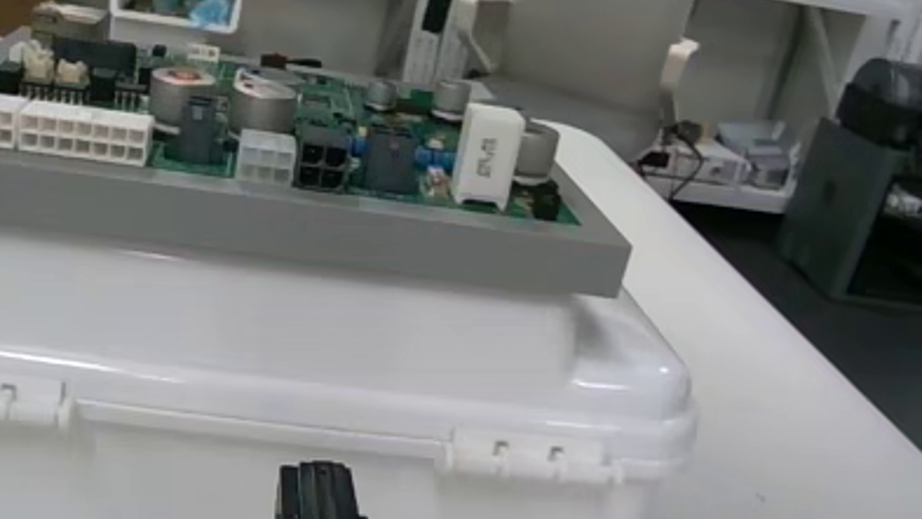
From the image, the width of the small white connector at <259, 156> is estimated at 14 millimetres.
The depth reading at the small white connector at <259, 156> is 231 millimetres.
